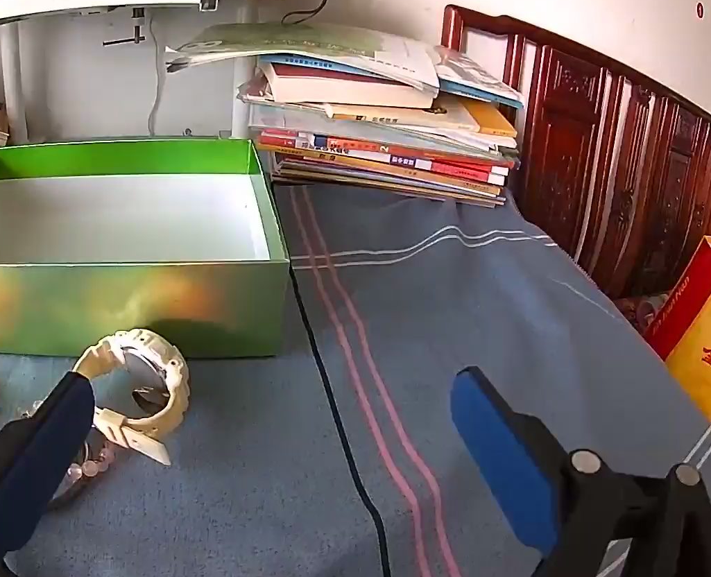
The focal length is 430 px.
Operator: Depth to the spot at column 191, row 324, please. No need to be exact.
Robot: The camera is 233 mm from the spot at column 191, row 324.
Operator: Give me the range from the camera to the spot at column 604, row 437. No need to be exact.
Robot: 259 mm, roughly.
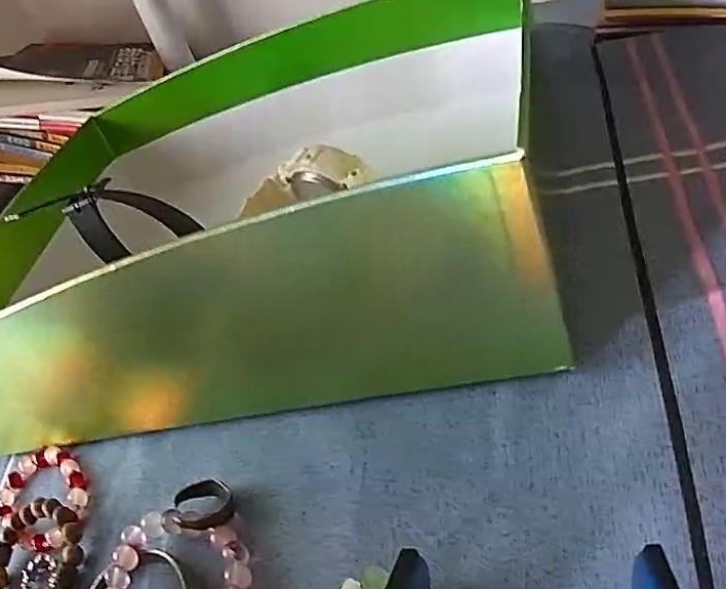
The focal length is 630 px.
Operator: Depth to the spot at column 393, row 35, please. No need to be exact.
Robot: The camera is 316 mm from the spot at column 393, row 35.
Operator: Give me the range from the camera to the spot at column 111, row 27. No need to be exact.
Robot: 632 mm, roughly.
